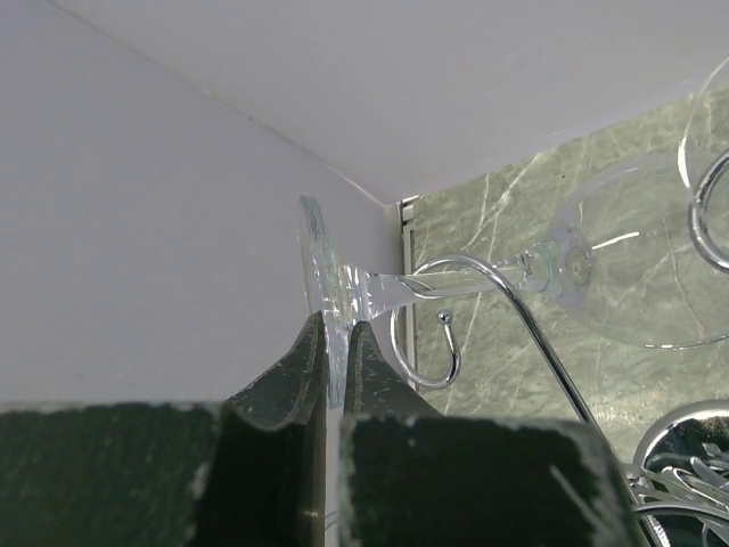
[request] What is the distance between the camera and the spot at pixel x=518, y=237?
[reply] ~51.5 centimeters.
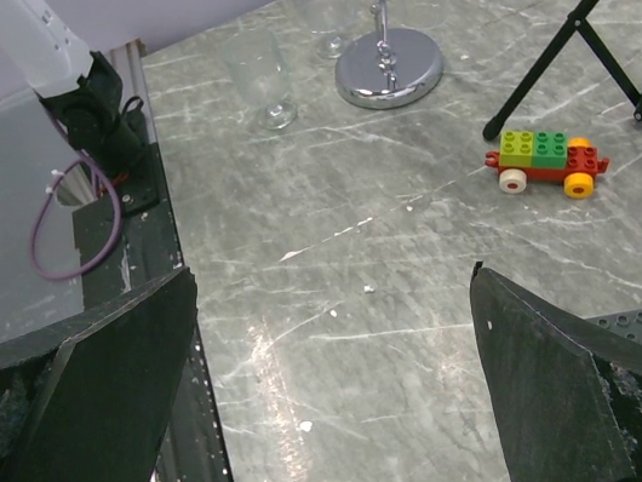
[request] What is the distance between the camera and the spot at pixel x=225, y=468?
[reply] ~42.2 centimeters.
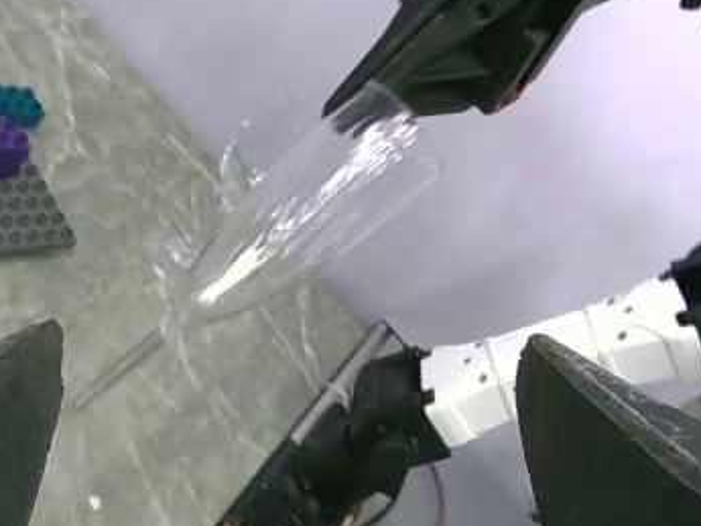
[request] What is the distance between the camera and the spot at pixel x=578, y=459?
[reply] ~11.4 centimeters.
